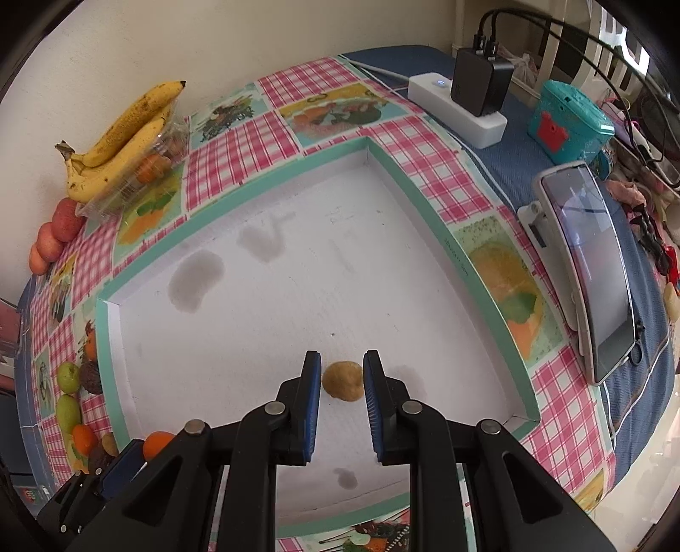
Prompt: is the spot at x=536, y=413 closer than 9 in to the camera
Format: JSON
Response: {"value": true}

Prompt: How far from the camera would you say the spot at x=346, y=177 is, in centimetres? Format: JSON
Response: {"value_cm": 19.3}

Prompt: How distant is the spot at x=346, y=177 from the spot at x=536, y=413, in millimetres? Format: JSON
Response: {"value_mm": 211}

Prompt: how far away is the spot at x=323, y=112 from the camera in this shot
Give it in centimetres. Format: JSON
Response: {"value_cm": 23.0}

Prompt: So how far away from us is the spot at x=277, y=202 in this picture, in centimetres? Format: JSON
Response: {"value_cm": 19.3}

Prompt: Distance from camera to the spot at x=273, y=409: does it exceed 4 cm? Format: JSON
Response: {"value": true}

